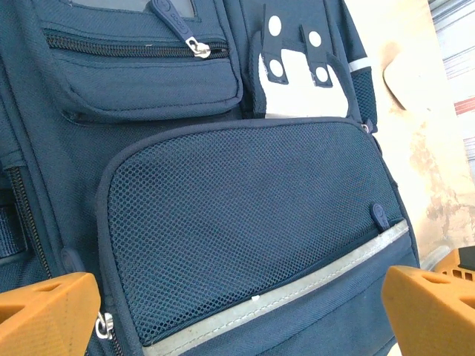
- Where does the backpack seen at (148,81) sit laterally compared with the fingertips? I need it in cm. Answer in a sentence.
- The left-right offset of the backpack seen at (148,81) with respect to the end effector is 4.9 centimeters to the left.
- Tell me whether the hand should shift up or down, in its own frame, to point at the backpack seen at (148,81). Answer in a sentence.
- In the gripper's frame, pointing straight at the backpack seen at (148,81) requires the gripper to move up.
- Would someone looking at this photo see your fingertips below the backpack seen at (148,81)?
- Yes.
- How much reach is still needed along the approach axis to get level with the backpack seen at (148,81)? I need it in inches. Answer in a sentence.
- In the gripper's forward direction, the gap from the tips to the backpack seen at (148,81) measures 3.6 inches.
